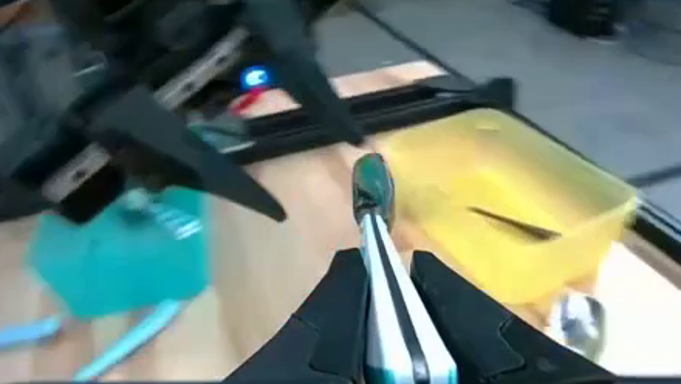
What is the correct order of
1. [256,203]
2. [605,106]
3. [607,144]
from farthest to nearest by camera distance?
[605,106]
[607,144]
[256,203]

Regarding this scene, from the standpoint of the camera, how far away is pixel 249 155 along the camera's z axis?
0.567m

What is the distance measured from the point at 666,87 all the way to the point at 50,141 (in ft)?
9.840

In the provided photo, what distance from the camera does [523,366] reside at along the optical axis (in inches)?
2.44

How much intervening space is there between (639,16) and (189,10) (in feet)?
12.877

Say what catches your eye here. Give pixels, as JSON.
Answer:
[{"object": "silver bowl", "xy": [372, 189]}]

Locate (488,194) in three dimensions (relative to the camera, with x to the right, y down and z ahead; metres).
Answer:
(0.146, 0.002, 0.498)

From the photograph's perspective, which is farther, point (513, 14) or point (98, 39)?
point (513, 14)

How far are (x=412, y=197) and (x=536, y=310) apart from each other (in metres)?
0.142

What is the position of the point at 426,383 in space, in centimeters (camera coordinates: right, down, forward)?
(1.1, 2.3, 6.2)

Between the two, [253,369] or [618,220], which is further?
[618,220]

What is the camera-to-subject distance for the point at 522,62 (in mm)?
2929

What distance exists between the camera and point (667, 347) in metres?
0.339

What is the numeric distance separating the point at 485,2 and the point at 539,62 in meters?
1.249

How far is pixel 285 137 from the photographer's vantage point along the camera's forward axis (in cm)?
58.3

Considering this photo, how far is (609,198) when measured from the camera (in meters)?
0.396

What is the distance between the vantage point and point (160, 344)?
0.368 metres

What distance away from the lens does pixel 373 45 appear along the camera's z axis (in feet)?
10.717
